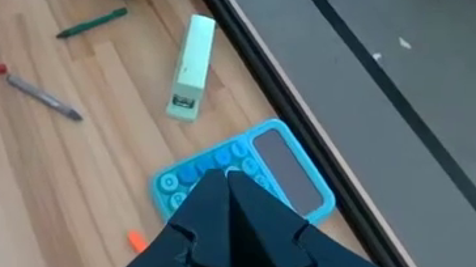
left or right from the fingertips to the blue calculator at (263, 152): right
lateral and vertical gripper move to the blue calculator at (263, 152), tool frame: right by 6.5 cm, down by 12.9 cm
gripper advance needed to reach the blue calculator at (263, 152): 28.8 cm
